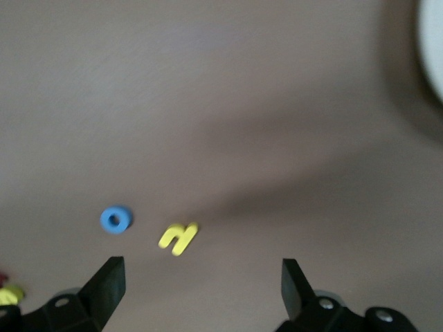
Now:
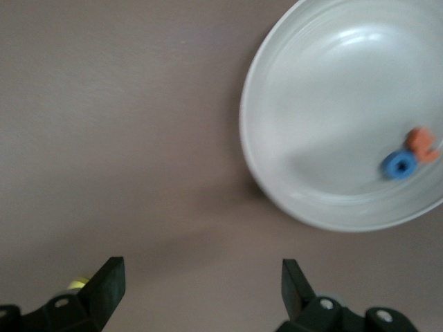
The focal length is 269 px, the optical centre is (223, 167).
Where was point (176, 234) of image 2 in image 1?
[301, 163]
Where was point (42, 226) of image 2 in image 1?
[135, 156]
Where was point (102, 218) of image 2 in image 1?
[212, 145]
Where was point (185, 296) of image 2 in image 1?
[299, 246]
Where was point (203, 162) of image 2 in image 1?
[347, 70]
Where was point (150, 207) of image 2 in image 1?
[275, 129]
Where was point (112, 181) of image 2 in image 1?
[233, 95]
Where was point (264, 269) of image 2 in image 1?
[398, 208]
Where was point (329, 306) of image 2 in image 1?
on the gripper
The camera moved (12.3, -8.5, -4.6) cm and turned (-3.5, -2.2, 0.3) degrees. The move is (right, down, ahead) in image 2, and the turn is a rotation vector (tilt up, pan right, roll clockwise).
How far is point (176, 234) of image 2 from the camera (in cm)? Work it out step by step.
Same point in image 1: (301, 163)
Lens distortion: small
Without the rotation = (301, 163) rotated by (3.5, 2.2, -0.3) degrees = (313, 146)
Disparity in x = 313 - 176 = 137 px
Pixels from centre = 313 - 223 = 90 px
Depth = (focal length × move right - pixels from centre × move ahead) / disparity = (269 × 12.3 - 90 × (-4.6)) / 137 = (3308.7 - (-414)) / 137 = 3722.7 / 137 = 27.2 cm
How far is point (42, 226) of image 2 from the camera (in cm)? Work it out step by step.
Same point in image 1: (135, 156)
Lens distortion: small
Without the rotation = (135, 156) rotated by (3.5, 2.2, -0.3) degrees = (146, 140)
Disparity in x = 146 - 42 = 104 px
Pixels from centre = 146 - 223 = -77 px
Depth = (focal length × move right - pixels from centre × move ahead) / disparity = (269 × 12.3 - (-77) × (-4.6)) / 104 = (3308.7 - 354.2) / 104 = 2954.5 / 104 = 28.4 cm
